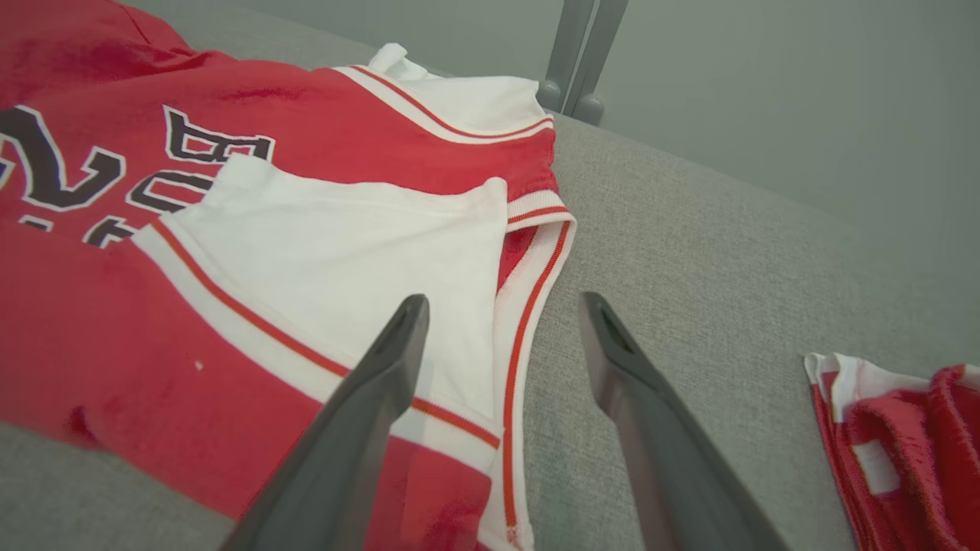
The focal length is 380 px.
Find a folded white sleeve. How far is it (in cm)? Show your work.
Pixel: (345, 252)
Edges: (215, 273), (493, 298)
Span in the image = √((493 - 215)² + (298 - 273)²) = 279 px
Physical span ≈ 11.0 cm
Distance = focal length · physical span / span in the image = 380 · 11.0 / 279 = 15.0 cm
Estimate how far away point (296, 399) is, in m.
0.127
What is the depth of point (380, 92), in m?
0.228
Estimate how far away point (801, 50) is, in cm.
42.4
